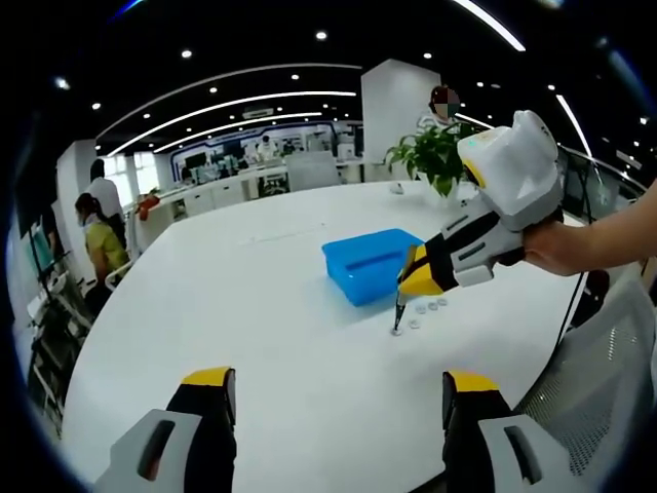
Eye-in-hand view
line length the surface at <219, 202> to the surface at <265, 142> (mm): 3049
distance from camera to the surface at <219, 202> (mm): 2219
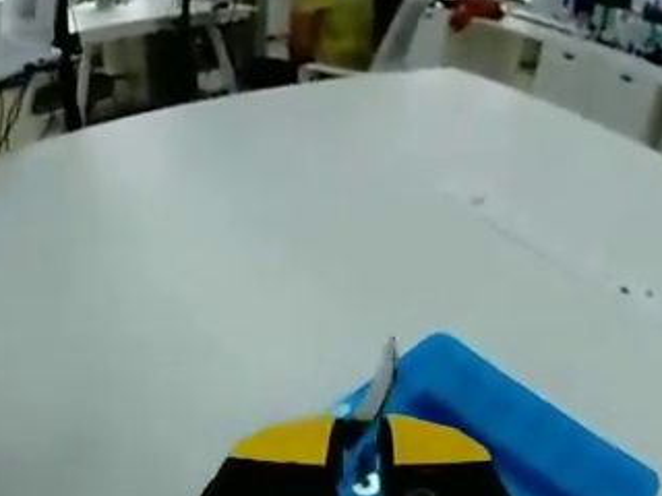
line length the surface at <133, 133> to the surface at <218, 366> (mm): 442
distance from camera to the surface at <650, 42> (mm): 3475
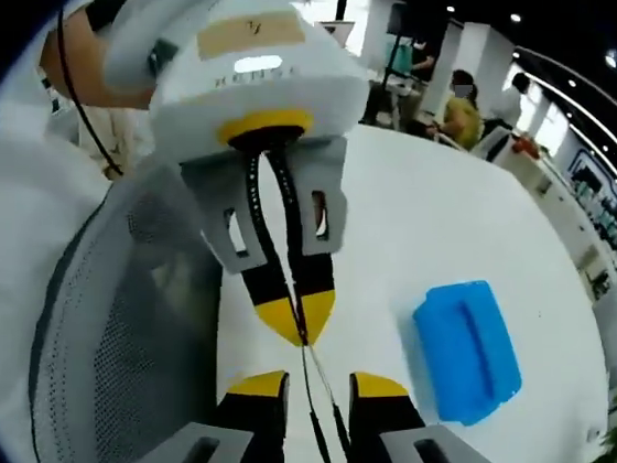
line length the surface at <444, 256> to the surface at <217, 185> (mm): 368
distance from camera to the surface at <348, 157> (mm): 514
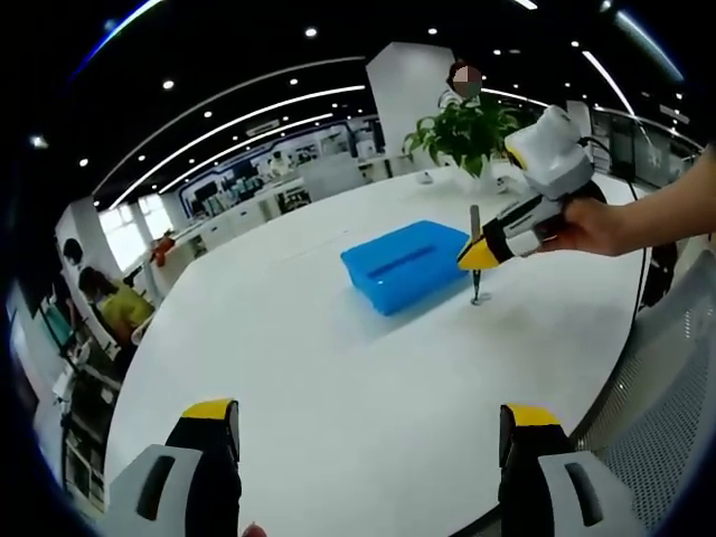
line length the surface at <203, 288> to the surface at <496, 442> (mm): 735
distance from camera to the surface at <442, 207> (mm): 591
